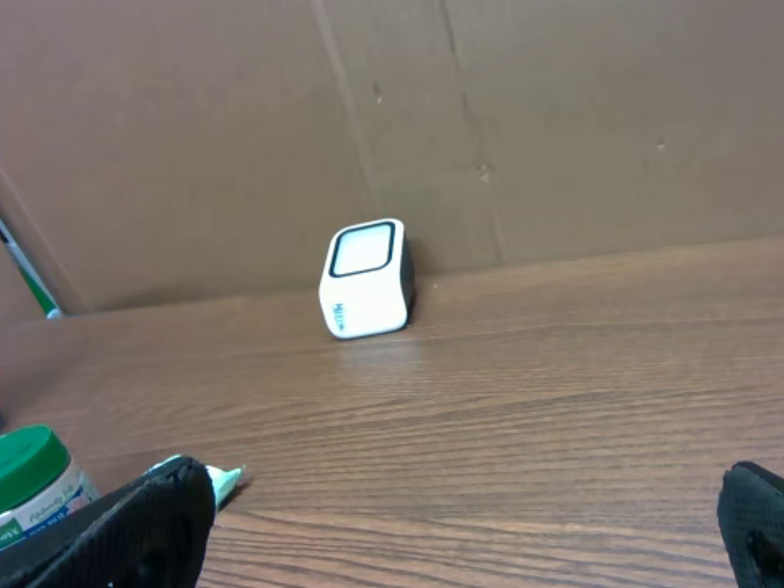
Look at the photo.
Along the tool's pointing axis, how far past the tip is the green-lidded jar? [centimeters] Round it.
17

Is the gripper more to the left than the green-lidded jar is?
no

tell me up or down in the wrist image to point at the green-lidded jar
down

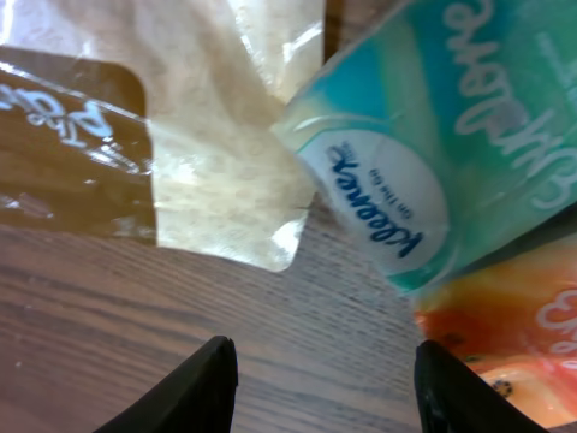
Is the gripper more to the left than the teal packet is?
yes

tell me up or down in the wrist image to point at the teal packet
up

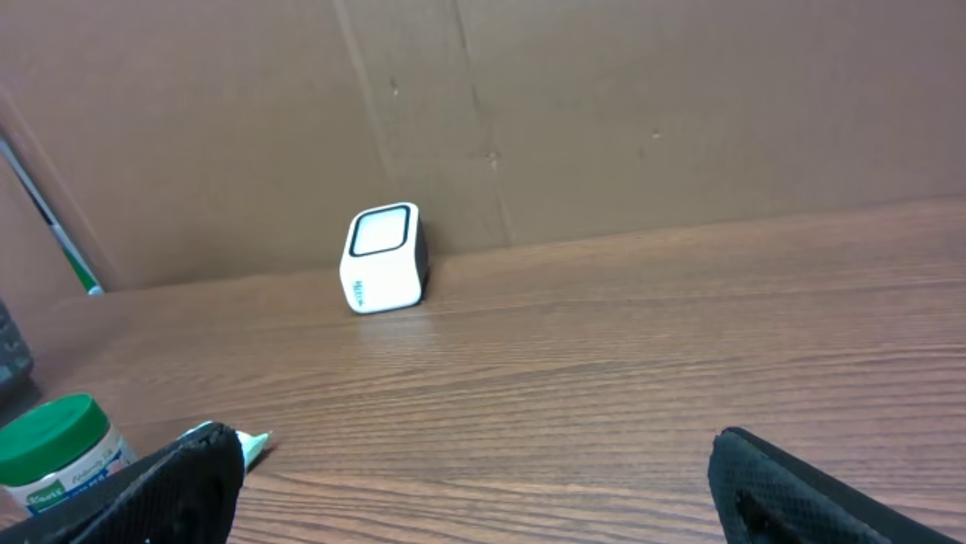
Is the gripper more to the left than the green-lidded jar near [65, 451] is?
no

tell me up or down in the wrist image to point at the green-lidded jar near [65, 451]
down

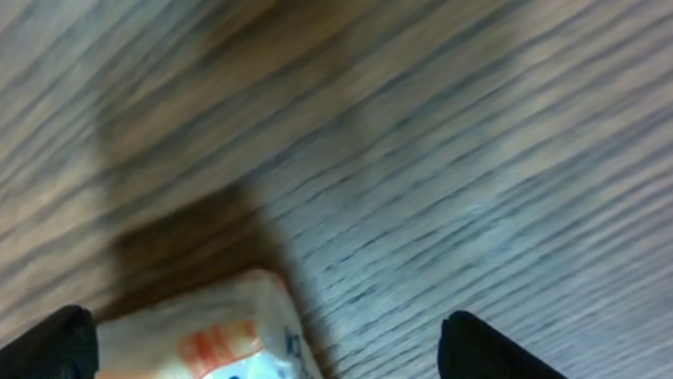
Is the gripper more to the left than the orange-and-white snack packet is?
no

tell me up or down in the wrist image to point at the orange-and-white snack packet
down

